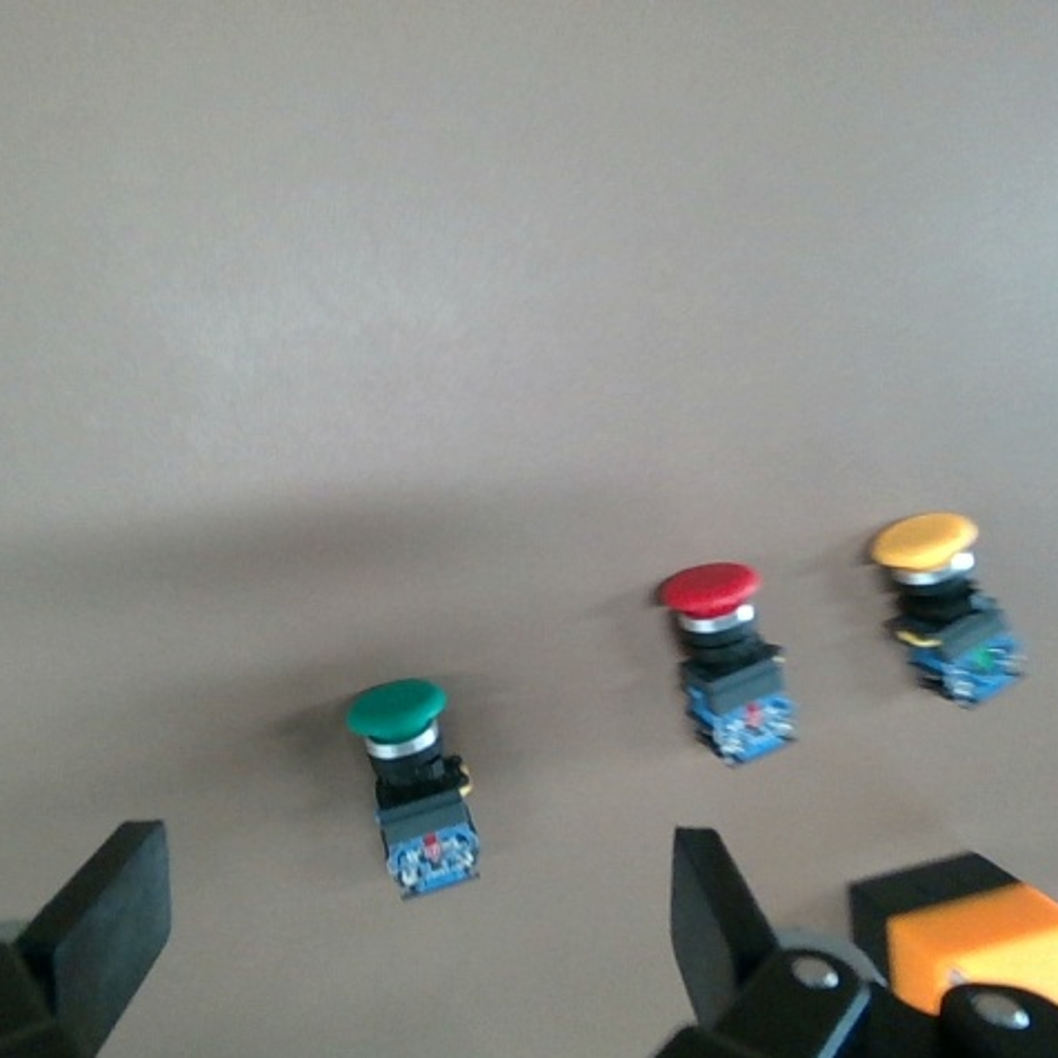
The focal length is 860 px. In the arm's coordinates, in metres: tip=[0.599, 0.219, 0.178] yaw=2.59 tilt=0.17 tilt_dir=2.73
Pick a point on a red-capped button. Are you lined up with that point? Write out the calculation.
Red-capped button: pixel (710, 590)
Spot straight below the gripper: (377, 643)
Gap right in the picture ≈ 0.132 m
Gap up in the picture ≈ 0.020 m
Picture right, in the arm's axes = (cos(yaw), sin(yaw)) = (cos(2.59), sin(2.59)) = (-0.852, 0.524)
Picture up, in the arm's axes = (-sin(yaw), cos(yaw)) = (-0.524, -0.852)
Move = gap right · picture right + gap up · picture up = 0.132 · (-0.852, 0.524) + 0.020 · (-0.524, -0.852) = (-0.123, 0.052) m
Target = tip + move = (0.599, 0.219) + (-0.123, 0.052) = (0.476, 0.271) m
Distance to move = √((-0.123)² + 0.052²) = 0.134 m
Lined up (within 0.02 m)? 0.134 ≥ 0.02, so no
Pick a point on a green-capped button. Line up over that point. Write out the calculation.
Green-capped button: pixel (394, 712)
Spot straight below the gripper: (377, 643)
Gap right in the picture ≈ 0.004 m
Gap up in the picture ≈ -0.022 m
Picture right, in the arm's axes = (cos(yaw), sin(yaw)) = (cos(2.59), sin(2.59)) = (-0.852, 0.524)
Picture up, in the arm's axes = (-sin(yaw), cos(yaw)) = (-0.524, -0.852)
Move = gap right · picture right + gap up · picture up = 0.004 · (-0.852, 0.524) + (-0.022) · (-0.524, -0.852) = (0.008, 0.021) m
Target = tip + move = (0.599, 0.219) + (0.008, 0.021) = (0.607, 0.240) m
Distance to move = √(0.008² + 0.021²) = 0.022 m
Lined up before moving (within 0.02 m)? 0.022 ≥ 0.02, so no
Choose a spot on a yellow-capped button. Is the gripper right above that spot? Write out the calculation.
Yellow-capped button: pixel (921, 543)
Spot straight below the gripper: (377, 643)
Gap right in the picture ≈ 0.228 m
Gap up in the picture ≈ 0.037 m
Picture right, in the arm's axes = (cos(yaw), sin(yaw)) = (cos(2.59), sin(2.59)) = (-0.852, 0.524)
Picture up, in the arm's axes = (-sin(yaw), cos(yaw)) = (-0.524, -0.852)
Move = gap right · picture right + gap up · picture up = 0.228 · (-0.852, 0.524) + 0.037 · (-0.524, -0.852) = (-0.214, 0.088) m
Target = tip + move = (0.599, 0.219) + (-0.214, 0.088) = (0.385, 0.307) m
Distance to move = √((-0.214)² + 0.088²) = 0.231 m
Lined up (within 0.02 m)? 0.231 ≥ 0.02, so no
